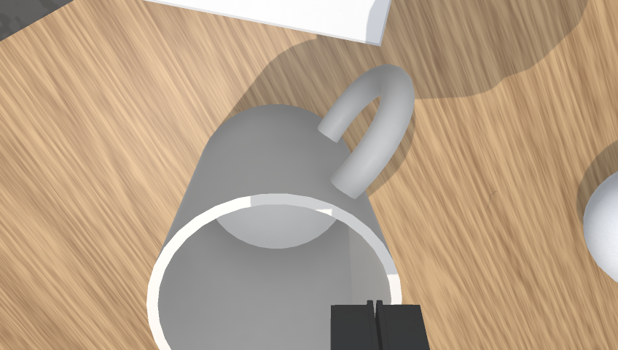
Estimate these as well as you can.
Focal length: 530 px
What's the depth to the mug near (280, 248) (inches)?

9.7 inches.

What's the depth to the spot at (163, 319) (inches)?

5.9 inches.

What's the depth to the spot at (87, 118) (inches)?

8.8 inches.

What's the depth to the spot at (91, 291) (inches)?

10.0 inches.

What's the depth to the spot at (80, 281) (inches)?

9.9 inches.

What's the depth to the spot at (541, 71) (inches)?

8.9 inches.

